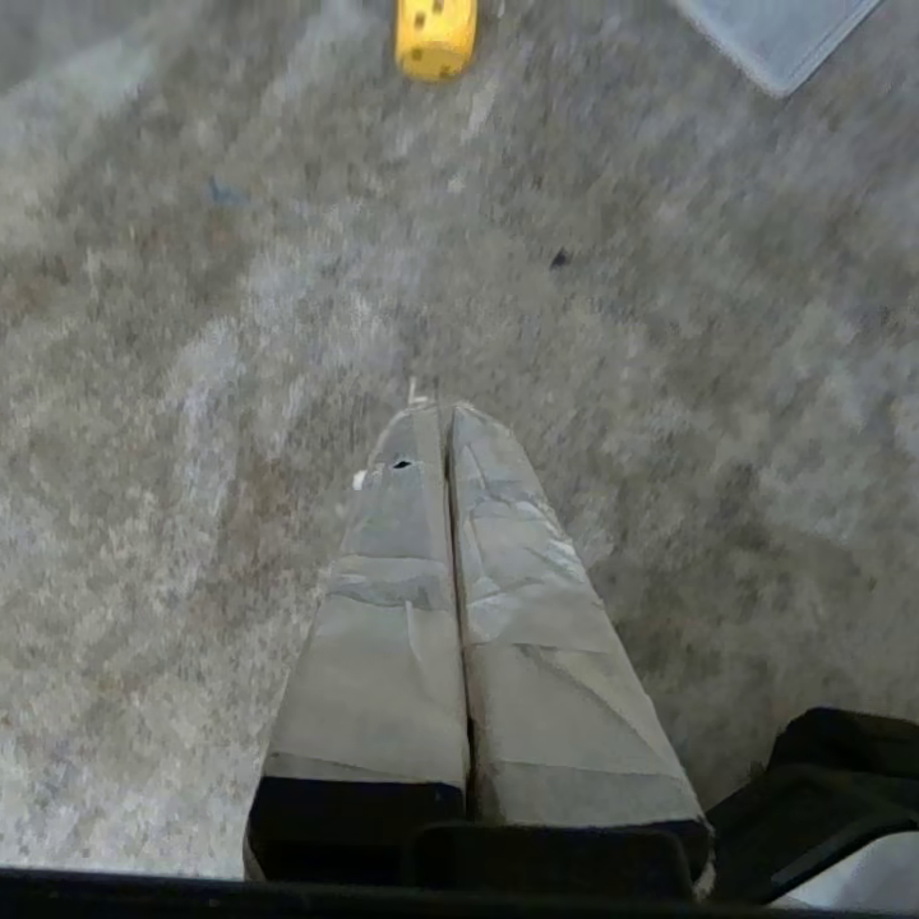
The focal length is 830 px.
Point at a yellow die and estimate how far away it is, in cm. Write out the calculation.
Pixel: (439, 52)
Opposite edges: (396, 40), (474, 40)
Apparent size = 474 - 396 = 78 px
Real size ~ 5.0 cm
Distance from the camera = focal length * real size / apparent size = 830 * 5.0 / 78 = 53.2 cm
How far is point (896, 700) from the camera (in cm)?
57.6
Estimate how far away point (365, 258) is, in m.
0.566
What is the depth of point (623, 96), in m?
0.571
